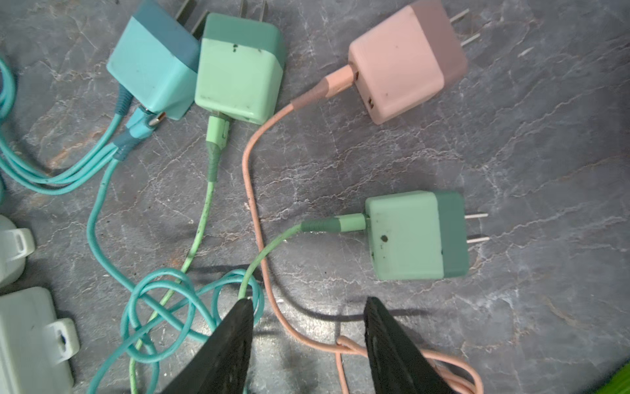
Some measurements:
Is the teal plug at [154, 59] left or right of the gripper, and by how much? In centimetres, please. Just the number. Positive means right.
-8.8
Where's the mint-green cube charger plug at [416, 223] relative to you, gripper frame, all three ways? In centimetres, please. Just the number. Positive means right and down and forward.
(5.4, -2.4, 3.1)
gripper pushed 20 centimetres where it points... still short of the teal plug at [154, 59]?
No.
